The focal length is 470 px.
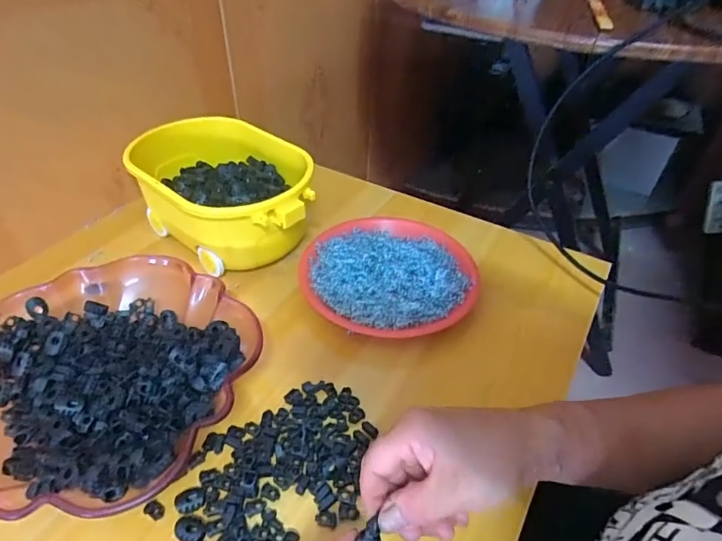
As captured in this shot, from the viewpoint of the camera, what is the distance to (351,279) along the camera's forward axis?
1.691 ft

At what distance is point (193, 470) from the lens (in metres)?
0.373

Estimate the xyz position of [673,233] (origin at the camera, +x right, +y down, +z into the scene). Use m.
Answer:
(0.909, -0.109, 1.407)

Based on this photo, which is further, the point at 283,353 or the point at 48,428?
the point at 283,353

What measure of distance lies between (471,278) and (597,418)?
0.223 metres

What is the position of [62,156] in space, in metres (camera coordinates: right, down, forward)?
(-0.384, -0.147, 0.590)

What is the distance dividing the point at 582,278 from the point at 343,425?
333 mm

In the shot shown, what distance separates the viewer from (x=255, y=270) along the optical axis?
1.805ft

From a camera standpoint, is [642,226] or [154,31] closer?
[154,31]

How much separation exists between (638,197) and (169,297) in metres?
1.405

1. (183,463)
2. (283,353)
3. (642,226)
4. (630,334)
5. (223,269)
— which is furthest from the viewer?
(642,226)

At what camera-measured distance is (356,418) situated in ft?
1.356

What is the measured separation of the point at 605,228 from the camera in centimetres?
144.5

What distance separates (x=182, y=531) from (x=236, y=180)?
37.3cm

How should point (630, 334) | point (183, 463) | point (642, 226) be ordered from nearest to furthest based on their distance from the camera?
point (183, 463)
point (630, 334)
point (642, 226)

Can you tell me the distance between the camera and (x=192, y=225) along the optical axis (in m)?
0.501

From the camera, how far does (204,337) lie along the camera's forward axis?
43.2 cm

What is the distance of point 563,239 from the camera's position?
4.776ft

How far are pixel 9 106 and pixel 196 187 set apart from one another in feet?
0.782

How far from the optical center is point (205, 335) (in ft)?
1.424

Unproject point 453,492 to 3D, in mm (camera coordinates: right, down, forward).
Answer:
(52, 126, 270)

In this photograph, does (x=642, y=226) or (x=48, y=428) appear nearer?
(x=48, y=428)

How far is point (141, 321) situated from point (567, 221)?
1303mm
